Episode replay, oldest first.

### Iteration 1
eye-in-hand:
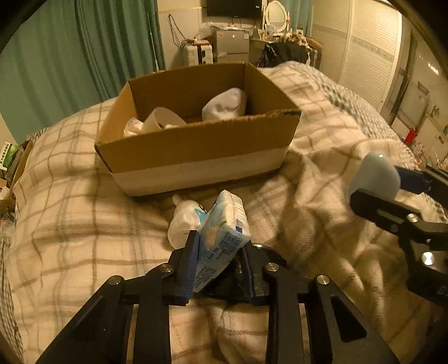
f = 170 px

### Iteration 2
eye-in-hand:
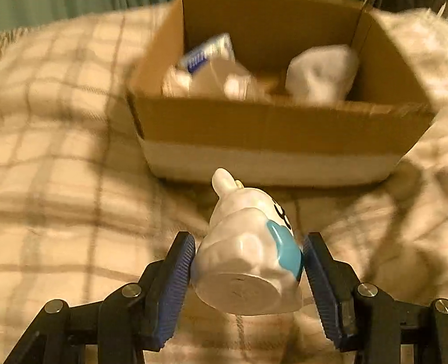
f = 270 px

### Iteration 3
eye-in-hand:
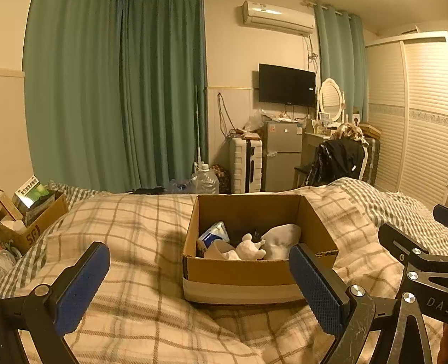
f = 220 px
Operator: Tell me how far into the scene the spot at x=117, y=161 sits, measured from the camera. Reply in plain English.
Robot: 193.1 cm or so.
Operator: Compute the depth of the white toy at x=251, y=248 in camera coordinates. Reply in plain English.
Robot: Roughly 34.2 cm.
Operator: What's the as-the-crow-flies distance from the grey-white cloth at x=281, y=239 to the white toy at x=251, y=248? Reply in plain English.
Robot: My estimate is 7.5 cm.
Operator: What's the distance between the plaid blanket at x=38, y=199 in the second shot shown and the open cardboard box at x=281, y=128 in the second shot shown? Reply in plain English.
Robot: 17.9 cm or so.
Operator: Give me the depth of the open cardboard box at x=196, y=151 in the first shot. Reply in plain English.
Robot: 16.2 cm from the camera.
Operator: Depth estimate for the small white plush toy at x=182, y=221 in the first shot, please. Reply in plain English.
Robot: Maybe 16.3 cm.
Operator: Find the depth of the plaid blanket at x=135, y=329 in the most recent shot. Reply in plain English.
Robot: 19.4 cm from the camera.
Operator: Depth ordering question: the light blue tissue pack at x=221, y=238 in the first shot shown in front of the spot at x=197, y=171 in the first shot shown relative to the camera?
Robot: Yes
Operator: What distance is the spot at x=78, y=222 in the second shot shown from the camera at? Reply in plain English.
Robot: Somewhere near 16.8 cm.
